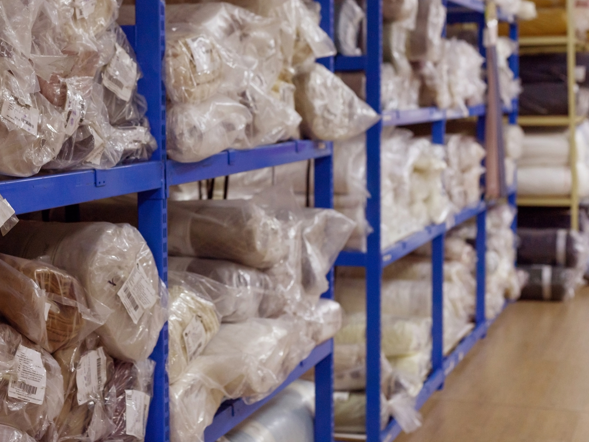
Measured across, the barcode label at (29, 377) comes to 0.09m.
